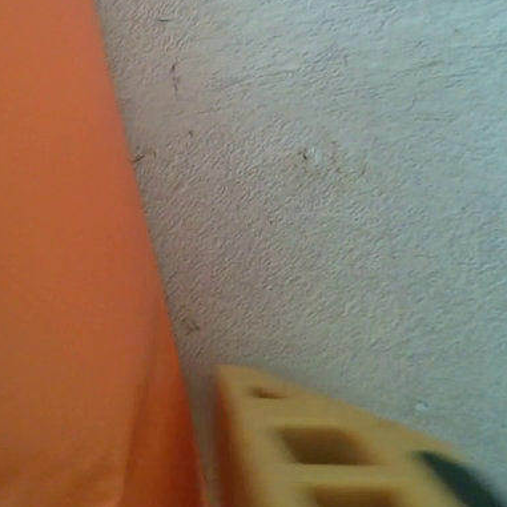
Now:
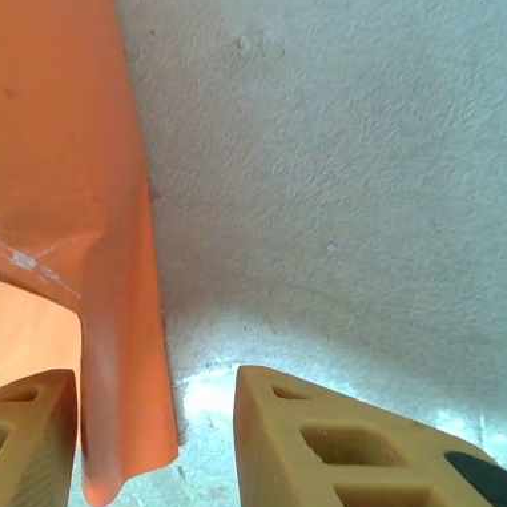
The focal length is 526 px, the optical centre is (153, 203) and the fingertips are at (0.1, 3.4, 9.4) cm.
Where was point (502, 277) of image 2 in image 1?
out of view
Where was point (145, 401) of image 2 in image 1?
out of view
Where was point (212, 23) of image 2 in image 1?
[269, 127]
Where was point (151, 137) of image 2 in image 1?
[188, 259]
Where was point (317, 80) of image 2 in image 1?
[408, 207]
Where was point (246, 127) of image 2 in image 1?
[313, 256]
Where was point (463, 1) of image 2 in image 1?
out of view
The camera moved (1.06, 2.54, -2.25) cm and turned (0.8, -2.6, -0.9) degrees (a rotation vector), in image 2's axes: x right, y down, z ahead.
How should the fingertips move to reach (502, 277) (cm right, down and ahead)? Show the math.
Match in image 1: out of view, so can't triangulate
Estimated depth ≈ 9.2 cm
Right of the camera = (x - centre x) * depth / focal length = (502 - 153) * 9.2 / 526 = 6.1 cm
Down from the camera = (y - centre y) * depth / focal length = (277 - 203) * 9.2 / 526 = 1.3 cm
Offset = (right, down, depth) - fingertips = (6.1, 1.3, 9.2) - (0.1, 3.4, 9.4) = (6.0, -2.1, -0.2) cm
Between the fingers? no
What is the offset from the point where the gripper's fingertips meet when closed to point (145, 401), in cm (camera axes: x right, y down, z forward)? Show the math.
Match in image 1: out of view, so can't triangulate
Estimated depth ≈ 11.2 cm
Right of the camera = (x - centre x) * depth / focal length = (145 - 153) * 11.2 / 526 = -0.2 cm
Down from the camera = (y - centre y) * depth / focal length = (401 - 203) * 11.2 / 526 = 4.2 cm
Offset = (right, down, depth) - fingertips = (-0.2, 4.2, 11.2) - (0.1, 3.4, 9.4) = (-0.3, 0.8, 1.8) cm
Between the fingers? maybe
